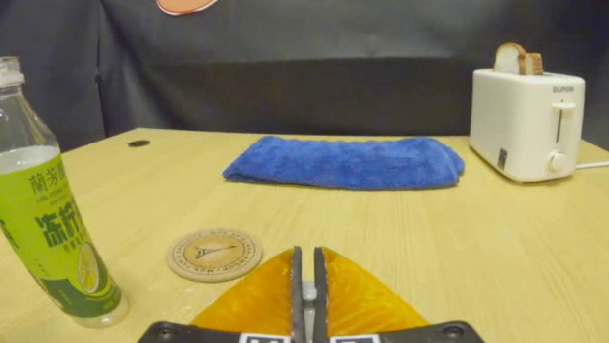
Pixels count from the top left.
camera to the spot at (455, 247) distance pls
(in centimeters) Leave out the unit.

27.0

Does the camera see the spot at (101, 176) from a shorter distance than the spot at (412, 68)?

yes

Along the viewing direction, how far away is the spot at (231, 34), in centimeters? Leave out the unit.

68.3

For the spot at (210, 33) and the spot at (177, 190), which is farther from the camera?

spot at (210, 33)

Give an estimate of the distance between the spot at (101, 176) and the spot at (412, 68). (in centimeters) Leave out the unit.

63.5

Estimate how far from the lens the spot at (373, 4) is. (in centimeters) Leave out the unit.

54.4

